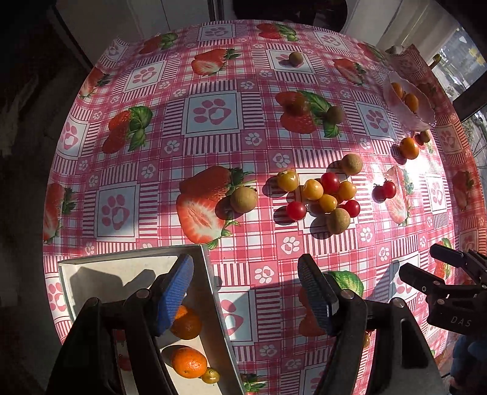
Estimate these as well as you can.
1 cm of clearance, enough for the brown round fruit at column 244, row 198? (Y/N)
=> N
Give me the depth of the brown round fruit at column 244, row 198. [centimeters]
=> That's 17.3 cm.
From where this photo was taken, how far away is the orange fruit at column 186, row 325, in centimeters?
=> Looks like 14.1 cm.
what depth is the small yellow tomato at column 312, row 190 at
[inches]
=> The camera is 7.2 in from the small yellow tomato at column 312, row 190.
